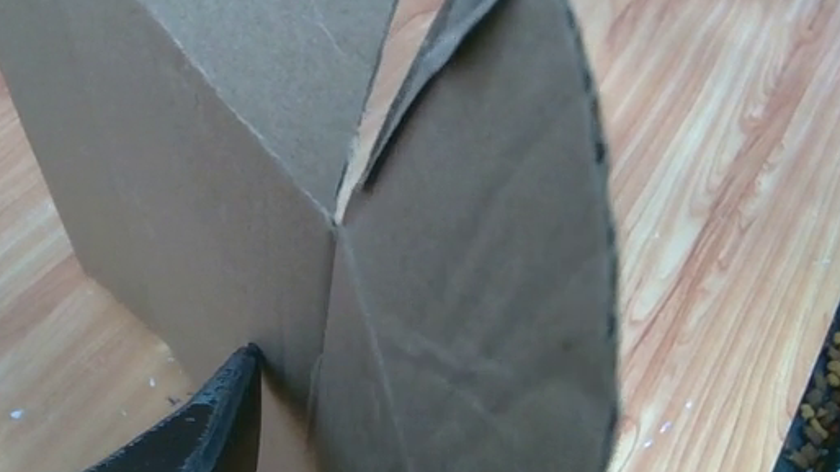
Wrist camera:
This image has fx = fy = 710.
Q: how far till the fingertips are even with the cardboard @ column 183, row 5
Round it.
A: Roughly 3 centimetres.
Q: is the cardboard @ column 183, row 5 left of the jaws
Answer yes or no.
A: Yes.
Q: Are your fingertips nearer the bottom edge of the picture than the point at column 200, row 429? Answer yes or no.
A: No.
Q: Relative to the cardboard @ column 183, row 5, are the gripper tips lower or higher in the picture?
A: Lower.
